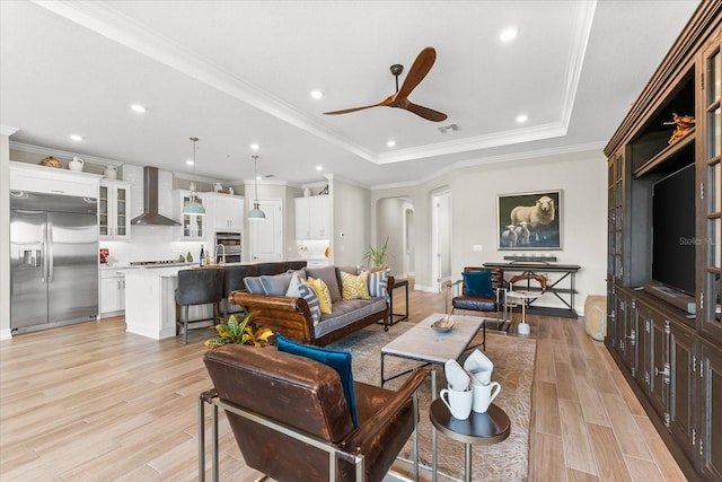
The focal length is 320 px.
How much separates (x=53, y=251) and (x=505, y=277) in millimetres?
7452

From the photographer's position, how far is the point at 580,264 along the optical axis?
17.7 ft

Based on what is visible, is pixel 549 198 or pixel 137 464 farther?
pixel 549 198

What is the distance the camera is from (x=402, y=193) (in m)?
8.42

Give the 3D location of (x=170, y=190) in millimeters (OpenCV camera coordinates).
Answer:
(-4083, -1090, 6953)

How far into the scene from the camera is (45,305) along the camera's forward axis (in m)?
4.83

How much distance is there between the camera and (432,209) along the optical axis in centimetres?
811

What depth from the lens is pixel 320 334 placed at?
131 inches

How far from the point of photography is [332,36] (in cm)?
272

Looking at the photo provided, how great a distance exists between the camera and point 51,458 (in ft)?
6.36

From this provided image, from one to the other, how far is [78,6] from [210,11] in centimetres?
91

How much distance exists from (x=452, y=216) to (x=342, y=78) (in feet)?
13.3

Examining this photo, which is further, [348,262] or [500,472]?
[348,262]

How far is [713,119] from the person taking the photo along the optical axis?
1568mm

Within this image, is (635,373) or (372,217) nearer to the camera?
(635,373)

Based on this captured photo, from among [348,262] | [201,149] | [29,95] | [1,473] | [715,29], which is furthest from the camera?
[348,262]

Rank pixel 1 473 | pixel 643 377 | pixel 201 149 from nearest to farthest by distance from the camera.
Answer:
1. pixel 1 473
2. pixel 643 377
3. pixel 201 149

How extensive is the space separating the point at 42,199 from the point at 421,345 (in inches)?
231

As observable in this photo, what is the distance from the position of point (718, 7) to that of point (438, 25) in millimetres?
1663

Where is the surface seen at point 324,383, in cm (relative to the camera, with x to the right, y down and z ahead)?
(-12, 45, 102)

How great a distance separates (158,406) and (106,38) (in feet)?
9.47

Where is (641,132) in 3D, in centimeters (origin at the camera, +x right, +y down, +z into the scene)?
(241, -93, 279)

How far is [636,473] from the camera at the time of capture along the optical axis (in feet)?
5.80
